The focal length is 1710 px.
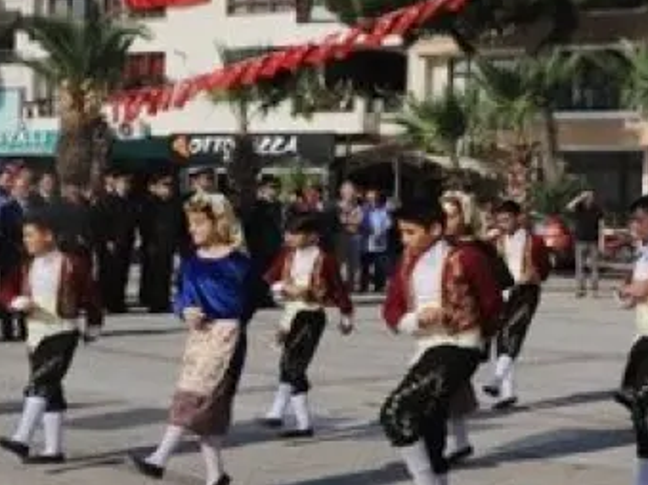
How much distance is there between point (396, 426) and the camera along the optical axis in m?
8.00

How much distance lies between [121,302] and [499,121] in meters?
19.5

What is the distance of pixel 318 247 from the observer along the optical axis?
1132 centimetres

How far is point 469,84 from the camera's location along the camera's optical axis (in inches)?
1754

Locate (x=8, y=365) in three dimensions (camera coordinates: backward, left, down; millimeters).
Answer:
(-15169, 2832, 1107)

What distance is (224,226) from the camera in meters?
9.51

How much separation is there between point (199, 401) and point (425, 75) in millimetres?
42248

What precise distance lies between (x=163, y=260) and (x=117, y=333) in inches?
139

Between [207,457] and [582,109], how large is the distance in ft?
135

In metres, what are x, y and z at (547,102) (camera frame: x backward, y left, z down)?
(-42.01, -5.34, -3.38)

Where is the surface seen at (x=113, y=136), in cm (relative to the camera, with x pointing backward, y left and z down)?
(-3982, 492, -249)

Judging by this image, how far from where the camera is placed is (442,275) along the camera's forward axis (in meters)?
8.25

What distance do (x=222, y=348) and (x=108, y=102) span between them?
980 inches

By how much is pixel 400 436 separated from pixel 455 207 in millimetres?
2627

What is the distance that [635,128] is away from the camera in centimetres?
4806

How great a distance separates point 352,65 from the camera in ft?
168

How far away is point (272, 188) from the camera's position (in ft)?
102

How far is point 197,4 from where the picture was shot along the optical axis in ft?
179
